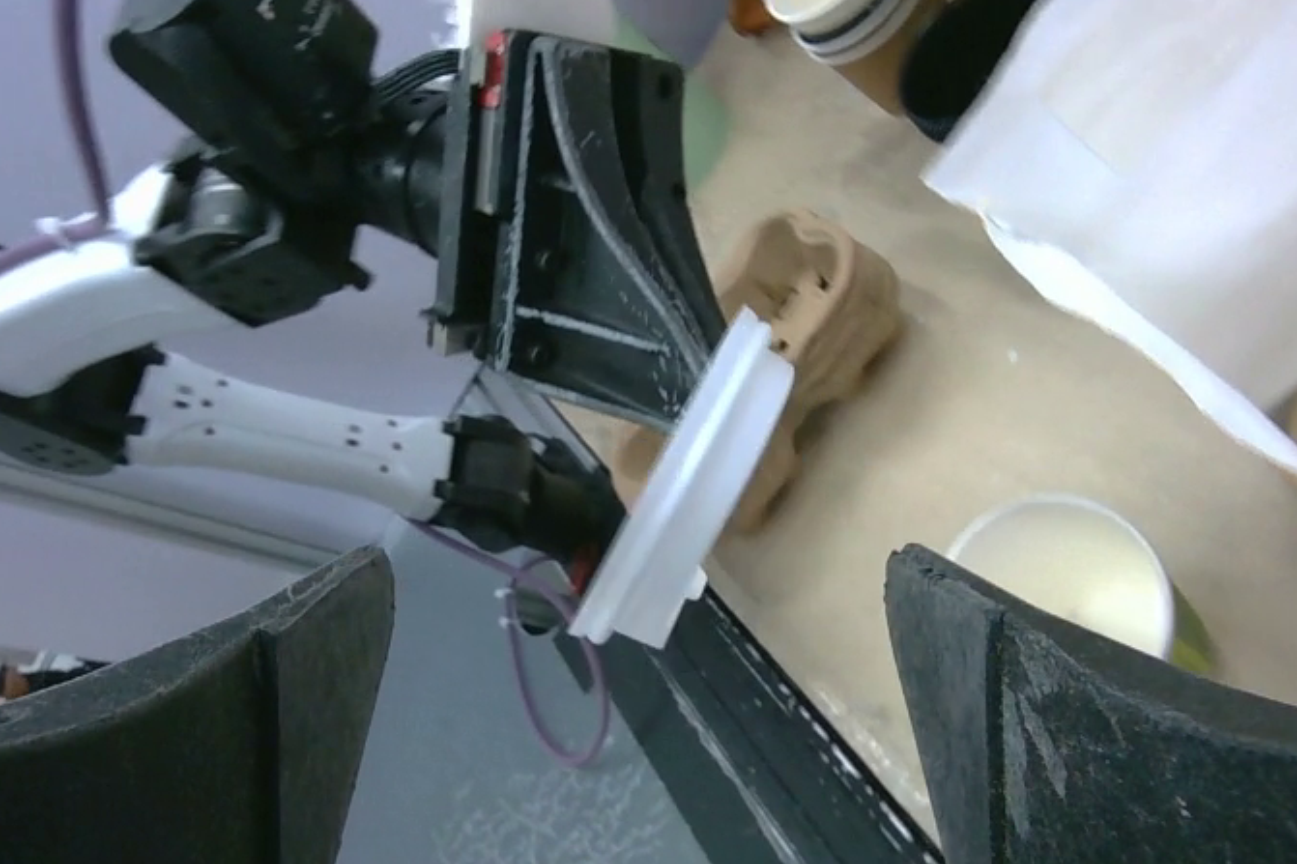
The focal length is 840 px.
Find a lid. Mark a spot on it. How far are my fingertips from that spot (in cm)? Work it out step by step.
Where the fingertips would meet: pixel (638, 553), depth ≈ 15.0 cm
Lid: pixel (692, 474), depth ≈ 16.4 cm
Ahead = object depth - fingertip depth = 16.4 - 15.0 = 1.4 cm
Right of the fingertips ≈ 1.0 cm
Down from the fingertips ≈ -1.4 cm
Total distance = sqrt(ahead^2 + right^2 + down^2) = sqrt(1.4^2 + 1.0^2 + (-1.4)^2) = 2.2 cm
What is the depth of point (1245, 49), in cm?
21.5
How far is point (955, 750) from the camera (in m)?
0.12
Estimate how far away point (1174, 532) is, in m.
0.39
